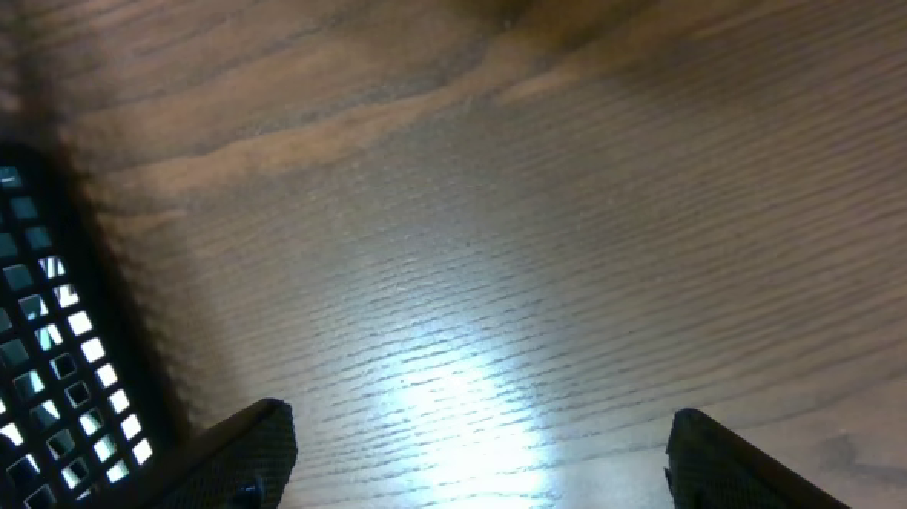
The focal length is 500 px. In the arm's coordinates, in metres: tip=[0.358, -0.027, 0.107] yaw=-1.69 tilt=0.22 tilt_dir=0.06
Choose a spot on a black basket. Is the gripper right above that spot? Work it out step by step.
Black basket: at (85, 426)
Where the gripper would land: (489, 286)
Gap right in the picture ≈ -0.153 m
Gap up in the picture ≈ -0.049 m
Picture right, in the arm's axes = (cos(yaw), sin(yaw)) = (cos(-1.69), sin(-1.69)) = (-0.119, -0.993)
Picture up, in the arm's axes = (-sin(yaw), cos(yaw)) = (0.993, -0.119)
Move = gap right × picture right + gap up × picture up = -0.153 × (-0.119, -0.993) + (-0.049) × (0.993, -0.119) = (-0.030, 0.158) m
Target = tip + move = (0.358, -0.027) + (-0.030, 0.158) = (0.328, 0.131) m
Length of the move = √((-0.030)² + 0.158²) = 0.161 m
Lined up (within 0.02 m)? 0.161 ≥ 0.02, so no
